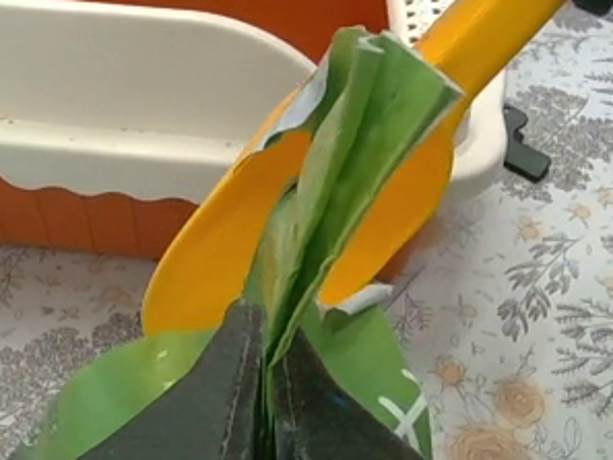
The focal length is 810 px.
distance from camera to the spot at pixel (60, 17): 35.9 centimetres.
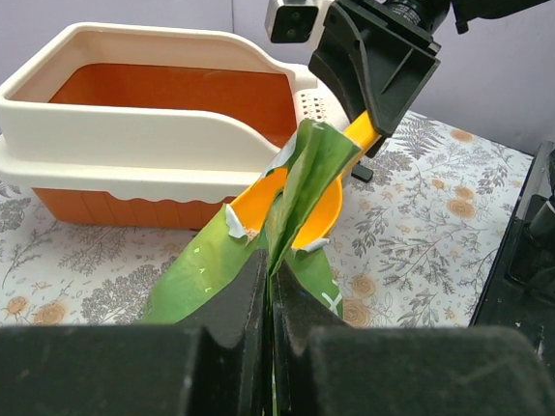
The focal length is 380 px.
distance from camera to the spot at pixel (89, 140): 36.1 centimetres.
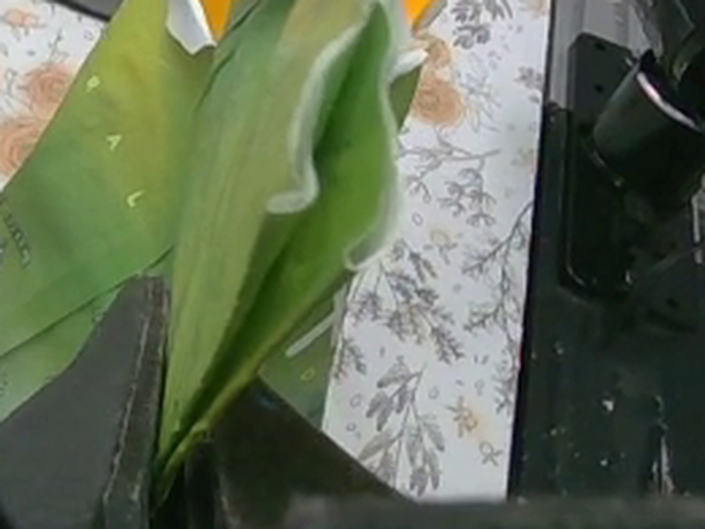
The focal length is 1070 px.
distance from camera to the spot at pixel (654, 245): 56.5 centimetres.
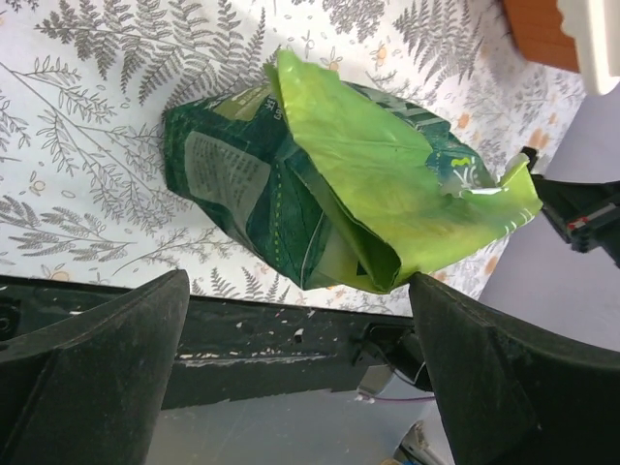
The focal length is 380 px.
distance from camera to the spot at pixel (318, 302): 44.5 centimetres.
